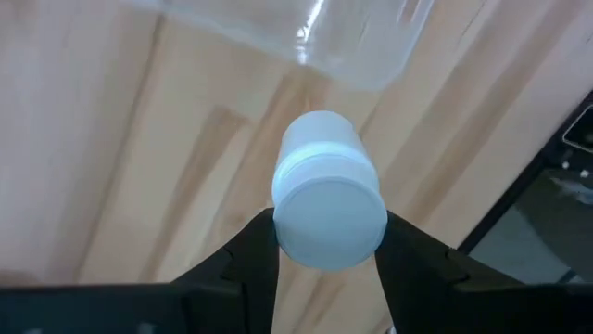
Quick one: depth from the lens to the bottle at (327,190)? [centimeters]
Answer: Roughly 9.2 centimeters.
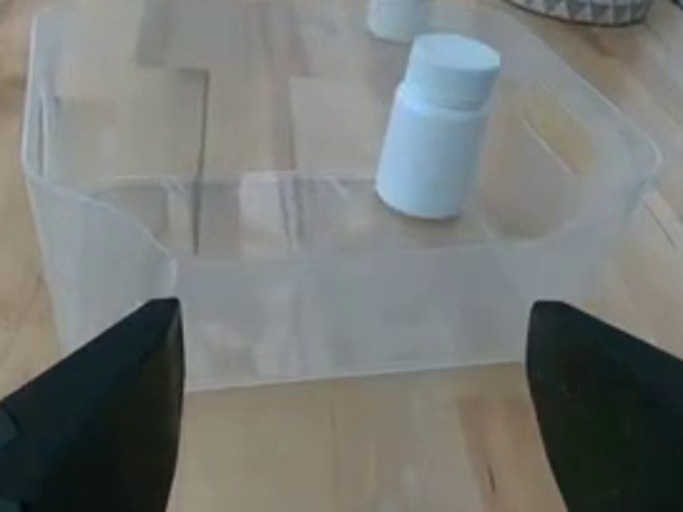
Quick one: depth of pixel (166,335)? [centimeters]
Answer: Roughly 9.3 centimeters.
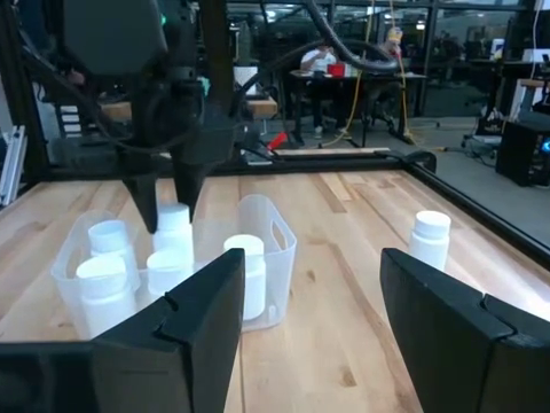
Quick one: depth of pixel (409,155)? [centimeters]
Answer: Roughly 79.2 centimeters.
